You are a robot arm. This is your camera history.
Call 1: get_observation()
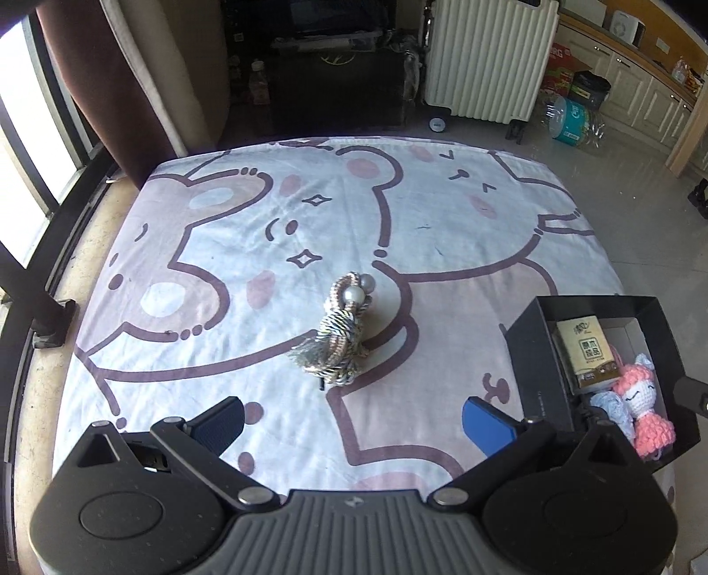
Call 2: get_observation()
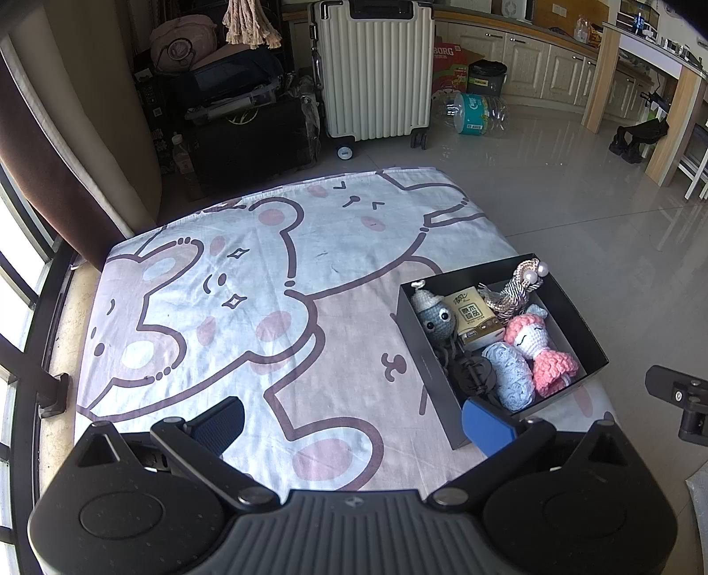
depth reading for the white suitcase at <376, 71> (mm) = 760
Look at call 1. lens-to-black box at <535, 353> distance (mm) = 246
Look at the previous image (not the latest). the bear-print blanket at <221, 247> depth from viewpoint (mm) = 356
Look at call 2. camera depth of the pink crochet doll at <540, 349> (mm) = 329
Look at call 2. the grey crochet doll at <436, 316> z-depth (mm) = 339
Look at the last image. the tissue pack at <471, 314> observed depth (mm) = 365
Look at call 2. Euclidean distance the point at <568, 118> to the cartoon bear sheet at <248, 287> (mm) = 2080
